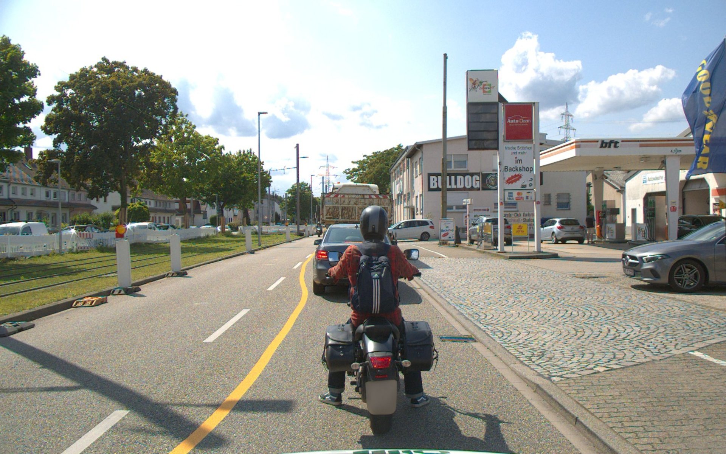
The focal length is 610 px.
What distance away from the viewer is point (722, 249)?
1208 cm

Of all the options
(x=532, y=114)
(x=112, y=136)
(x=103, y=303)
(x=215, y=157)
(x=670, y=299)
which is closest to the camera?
(x=670, y=299)

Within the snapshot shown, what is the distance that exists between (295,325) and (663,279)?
7620 millimetres

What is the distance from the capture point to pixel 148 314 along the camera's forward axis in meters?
10.7

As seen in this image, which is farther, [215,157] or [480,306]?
[215,157]

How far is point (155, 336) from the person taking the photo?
334 inches

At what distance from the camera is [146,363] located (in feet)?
22.2

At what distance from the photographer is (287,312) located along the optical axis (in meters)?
10.5

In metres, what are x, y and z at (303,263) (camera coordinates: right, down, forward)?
(-2.38, 1.39, 22.16)

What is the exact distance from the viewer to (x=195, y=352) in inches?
288

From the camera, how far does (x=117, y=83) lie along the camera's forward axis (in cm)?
3810

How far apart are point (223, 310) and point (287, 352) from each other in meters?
3.76

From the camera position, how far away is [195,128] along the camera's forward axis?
61.5 metres

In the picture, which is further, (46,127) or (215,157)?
(215,157)

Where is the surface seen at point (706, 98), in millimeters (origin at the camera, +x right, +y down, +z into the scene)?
(9161, -3207, 16546)

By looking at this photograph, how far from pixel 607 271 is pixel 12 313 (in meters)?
14.6

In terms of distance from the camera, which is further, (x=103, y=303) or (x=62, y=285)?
(x=62, y=285)

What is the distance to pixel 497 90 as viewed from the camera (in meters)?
25.5

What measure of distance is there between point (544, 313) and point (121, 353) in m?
6.28

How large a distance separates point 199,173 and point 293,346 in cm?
5358

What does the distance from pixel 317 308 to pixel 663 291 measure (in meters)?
6.96

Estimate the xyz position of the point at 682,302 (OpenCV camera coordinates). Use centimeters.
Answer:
(535, 128, 1042)

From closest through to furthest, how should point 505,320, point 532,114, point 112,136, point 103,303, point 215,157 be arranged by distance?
1. point 505,320
2. point 103,303
3. point 532,114
4. point 112,136
5. point 215,157
